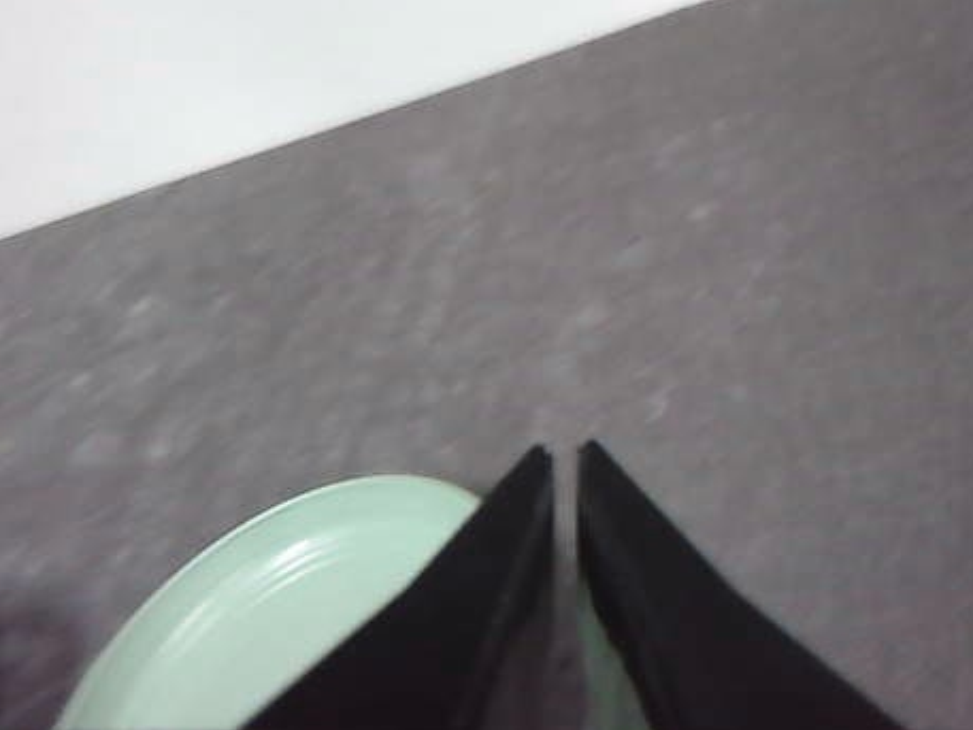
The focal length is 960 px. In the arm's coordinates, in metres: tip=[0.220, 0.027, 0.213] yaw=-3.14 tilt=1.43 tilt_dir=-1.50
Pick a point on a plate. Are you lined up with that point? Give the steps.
Plate: pixel (279, 590)
Where the gripper would land if it went straight down: below the picture
Error right in the picture ≈ -0.206 m
Error up in the picture ≈ 0.185 m
Picture right, in the arm's axes = (cos(yaw), sin(yaw)) = (cos(-3.14), sin(-3.14)) = (-1.000, -0.002)
Picture up, in the arm's axes = (-sin(yaw), cos(yaw)) = (0.002, -1.000)
Move = error right × picture right + error up × picture up = -0.206 × (-1.000, -0.002) + 0.185 × (0.002, -1.000) = (0.206, -0.185) m
New position = tip + move = (0.220, 0.027) + (0.206, -0.185) = (0.426, -0.158) m
Length of the move = √(0.206² + (-0.185)²) = 0.277 m
Lined up (within 0.02 m)? 0.277 ≥ 0.02, so no
